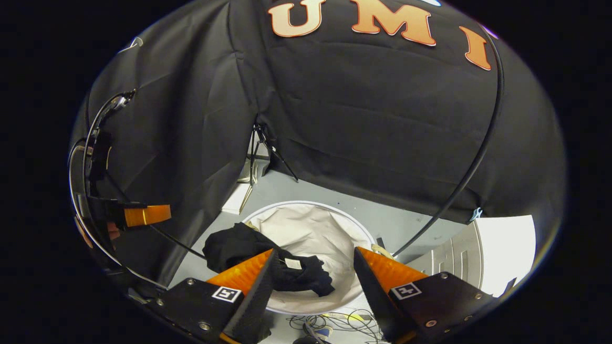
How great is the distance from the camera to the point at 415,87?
46.8 centimetres

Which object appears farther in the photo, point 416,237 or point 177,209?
point 177,209

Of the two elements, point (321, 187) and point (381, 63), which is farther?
point (321, 187)

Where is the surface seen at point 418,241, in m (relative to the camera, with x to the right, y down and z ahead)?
(0.616, 0.432, 0.694)

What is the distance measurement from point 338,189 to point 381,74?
759mm

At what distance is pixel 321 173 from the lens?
1001mm

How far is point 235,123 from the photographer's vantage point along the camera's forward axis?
2.764 feet

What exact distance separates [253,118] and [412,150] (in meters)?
0.831

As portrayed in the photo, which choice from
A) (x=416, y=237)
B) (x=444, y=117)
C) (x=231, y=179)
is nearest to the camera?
(x=416, y=237)

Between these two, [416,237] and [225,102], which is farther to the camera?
[225,102]

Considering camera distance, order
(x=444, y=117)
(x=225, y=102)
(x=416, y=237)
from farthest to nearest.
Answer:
1. (x=225, y=102)
2. (x=444, y=117)
3. (x=416, y=237)

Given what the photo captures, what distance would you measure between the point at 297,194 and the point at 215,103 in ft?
2.568

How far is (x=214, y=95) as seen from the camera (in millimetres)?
698

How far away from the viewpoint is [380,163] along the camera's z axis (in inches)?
30.10

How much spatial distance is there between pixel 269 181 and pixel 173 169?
63.7cm

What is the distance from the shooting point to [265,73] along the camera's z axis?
0.710 m

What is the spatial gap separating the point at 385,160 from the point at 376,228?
0.430 meters

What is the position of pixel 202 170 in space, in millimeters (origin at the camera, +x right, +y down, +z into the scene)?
(-604, -9, 844)

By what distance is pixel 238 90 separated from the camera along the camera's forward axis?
0.758 metres

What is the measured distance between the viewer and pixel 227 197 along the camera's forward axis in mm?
1049

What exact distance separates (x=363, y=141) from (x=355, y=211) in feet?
1.536

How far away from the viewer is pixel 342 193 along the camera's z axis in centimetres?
102.5

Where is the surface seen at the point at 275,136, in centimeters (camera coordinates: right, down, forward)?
(-17.4, -23.1, 92.6)
